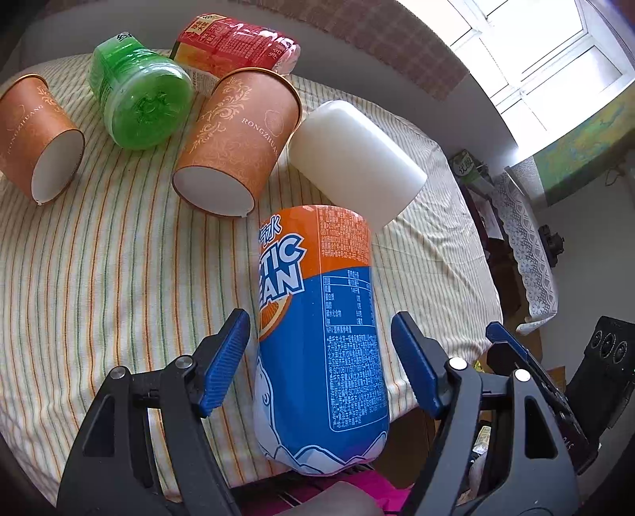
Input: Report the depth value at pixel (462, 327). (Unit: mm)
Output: About 244 mm.
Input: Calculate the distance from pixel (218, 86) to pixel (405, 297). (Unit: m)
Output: About 0.228 m.
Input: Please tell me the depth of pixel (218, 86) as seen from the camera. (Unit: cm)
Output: About 12.6 cm.
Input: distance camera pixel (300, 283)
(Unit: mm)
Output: About 98 mm.
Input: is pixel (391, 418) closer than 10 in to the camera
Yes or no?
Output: Yes.
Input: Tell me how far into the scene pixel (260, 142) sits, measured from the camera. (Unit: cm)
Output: About 11.7 cm.
